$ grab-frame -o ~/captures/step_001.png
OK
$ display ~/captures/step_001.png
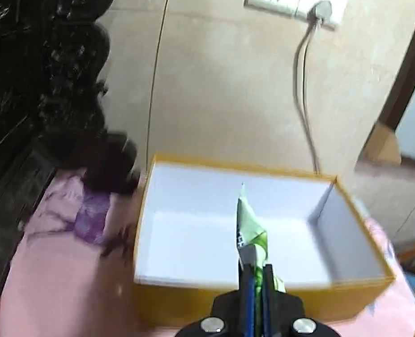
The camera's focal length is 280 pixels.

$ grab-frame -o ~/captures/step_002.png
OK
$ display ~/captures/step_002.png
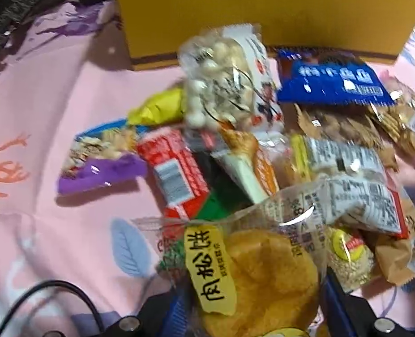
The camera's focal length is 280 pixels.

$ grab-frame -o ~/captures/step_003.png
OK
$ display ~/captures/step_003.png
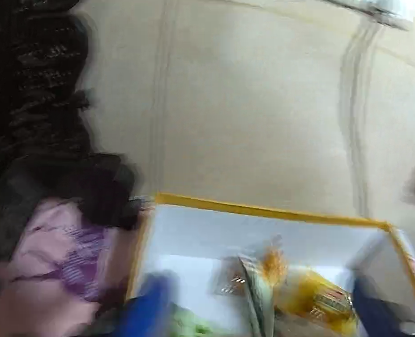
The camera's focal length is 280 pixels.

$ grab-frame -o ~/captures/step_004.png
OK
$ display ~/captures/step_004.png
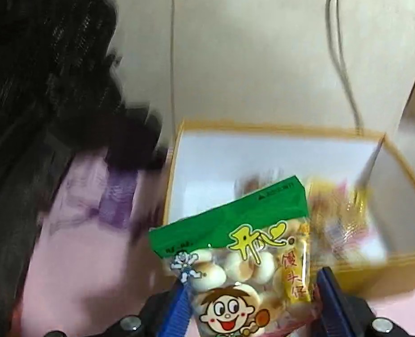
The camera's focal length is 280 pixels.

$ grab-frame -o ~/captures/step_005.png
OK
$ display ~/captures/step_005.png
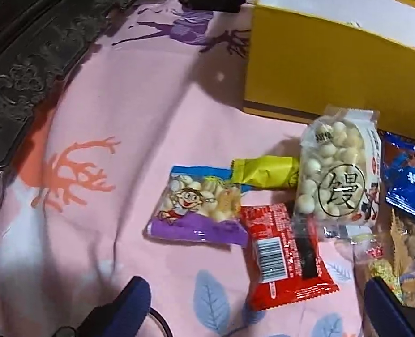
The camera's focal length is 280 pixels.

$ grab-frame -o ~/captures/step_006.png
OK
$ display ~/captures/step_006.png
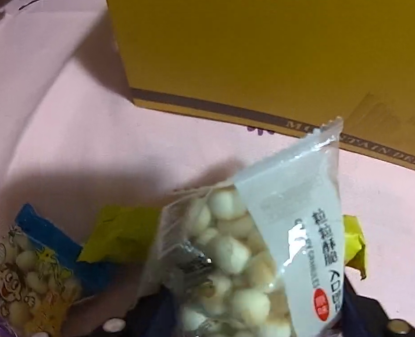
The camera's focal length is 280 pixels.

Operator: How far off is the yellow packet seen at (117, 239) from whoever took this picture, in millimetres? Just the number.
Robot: 114
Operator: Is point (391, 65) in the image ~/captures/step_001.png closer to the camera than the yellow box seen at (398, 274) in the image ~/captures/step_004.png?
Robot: no
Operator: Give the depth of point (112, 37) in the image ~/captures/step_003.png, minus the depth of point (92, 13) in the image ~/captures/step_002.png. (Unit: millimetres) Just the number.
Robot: -59
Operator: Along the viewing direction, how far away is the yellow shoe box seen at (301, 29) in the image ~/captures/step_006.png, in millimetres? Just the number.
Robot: 87
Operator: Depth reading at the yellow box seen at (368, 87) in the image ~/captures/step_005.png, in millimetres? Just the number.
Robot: 210
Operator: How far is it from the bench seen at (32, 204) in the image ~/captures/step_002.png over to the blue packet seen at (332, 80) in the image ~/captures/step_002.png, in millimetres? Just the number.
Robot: 263
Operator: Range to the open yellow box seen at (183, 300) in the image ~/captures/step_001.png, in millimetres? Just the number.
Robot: 257
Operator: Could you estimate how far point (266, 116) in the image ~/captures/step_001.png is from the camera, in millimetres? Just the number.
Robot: 527
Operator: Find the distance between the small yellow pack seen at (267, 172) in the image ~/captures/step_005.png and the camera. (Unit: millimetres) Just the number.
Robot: 218
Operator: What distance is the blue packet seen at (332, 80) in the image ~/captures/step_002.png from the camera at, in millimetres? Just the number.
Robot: 200
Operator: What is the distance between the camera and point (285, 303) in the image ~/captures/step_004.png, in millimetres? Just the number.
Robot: 100
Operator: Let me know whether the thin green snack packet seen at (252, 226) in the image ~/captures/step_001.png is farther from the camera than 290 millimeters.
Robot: no
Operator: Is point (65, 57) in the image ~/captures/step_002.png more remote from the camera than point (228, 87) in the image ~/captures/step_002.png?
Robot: yes
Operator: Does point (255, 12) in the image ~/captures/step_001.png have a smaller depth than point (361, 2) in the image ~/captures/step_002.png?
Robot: no
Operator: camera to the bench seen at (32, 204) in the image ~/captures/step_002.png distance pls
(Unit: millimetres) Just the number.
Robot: 194
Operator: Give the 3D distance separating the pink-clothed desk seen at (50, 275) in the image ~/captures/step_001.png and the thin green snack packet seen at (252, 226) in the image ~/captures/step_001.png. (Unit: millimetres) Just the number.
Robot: 354
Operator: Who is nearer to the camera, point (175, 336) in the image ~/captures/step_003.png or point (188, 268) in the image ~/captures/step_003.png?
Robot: point (175, 336) in the image ~/captures/step_003.png
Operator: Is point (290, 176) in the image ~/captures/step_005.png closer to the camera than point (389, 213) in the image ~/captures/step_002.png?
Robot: no
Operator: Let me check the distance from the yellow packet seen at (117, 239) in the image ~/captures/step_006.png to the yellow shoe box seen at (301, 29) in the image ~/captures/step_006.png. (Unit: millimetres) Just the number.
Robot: 112
